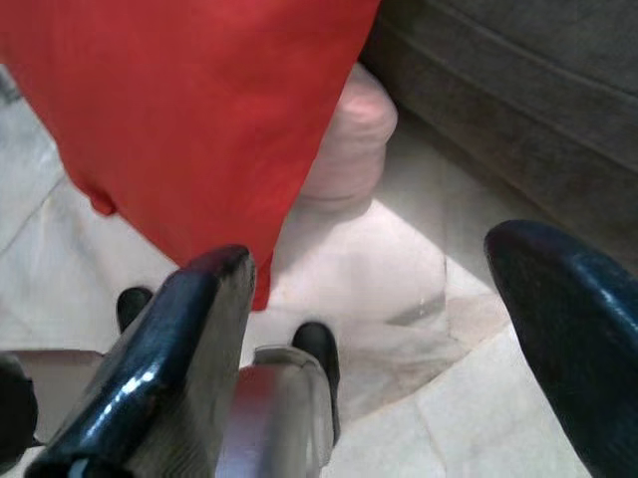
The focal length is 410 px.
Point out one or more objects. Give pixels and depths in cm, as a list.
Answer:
- pale pink cushion (344,139): 35.9 cm

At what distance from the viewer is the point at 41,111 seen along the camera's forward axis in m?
0.421

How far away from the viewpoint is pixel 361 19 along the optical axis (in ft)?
0.719

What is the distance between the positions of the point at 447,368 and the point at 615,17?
0.523 meters

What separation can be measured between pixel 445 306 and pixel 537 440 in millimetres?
249

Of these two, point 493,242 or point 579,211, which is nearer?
point 493,242

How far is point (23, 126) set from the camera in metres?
0.691

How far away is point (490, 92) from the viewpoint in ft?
0.958

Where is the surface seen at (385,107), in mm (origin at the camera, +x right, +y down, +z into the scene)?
(63, -118, 365)

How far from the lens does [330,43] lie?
0.227 m

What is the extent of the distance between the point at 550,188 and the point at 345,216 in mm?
344

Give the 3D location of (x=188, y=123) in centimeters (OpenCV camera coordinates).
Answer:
(-9.2, -8.1, 28.7)

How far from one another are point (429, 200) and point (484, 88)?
1.143 ft

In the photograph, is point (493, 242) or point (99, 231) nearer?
point (493, 242)

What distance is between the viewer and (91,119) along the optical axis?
34.9cm

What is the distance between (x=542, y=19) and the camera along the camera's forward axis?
0.240 metres

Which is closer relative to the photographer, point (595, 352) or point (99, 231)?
point (595, 352)

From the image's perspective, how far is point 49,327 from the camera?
2.222 feet
